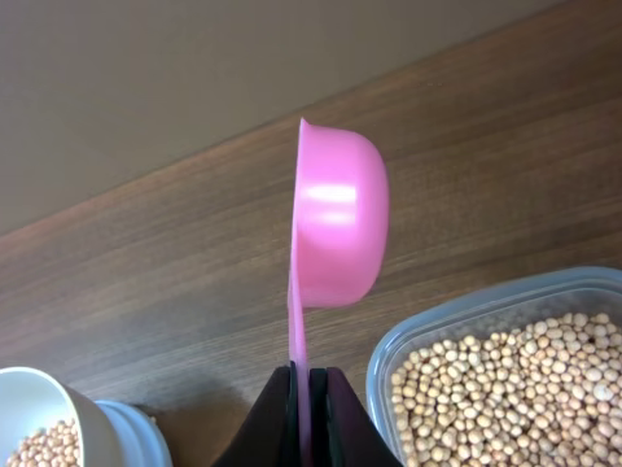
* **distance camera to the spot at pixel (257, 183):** 43.1 cm.
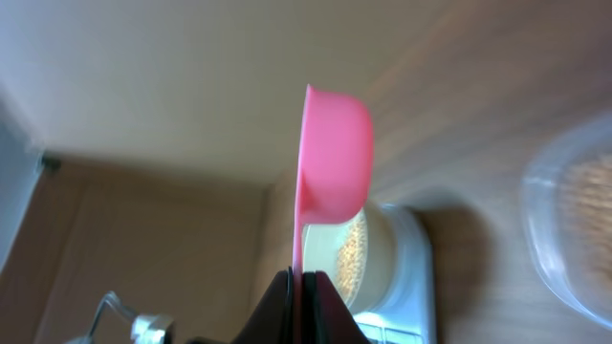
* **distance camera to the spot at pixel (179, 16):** 49.4 cm.
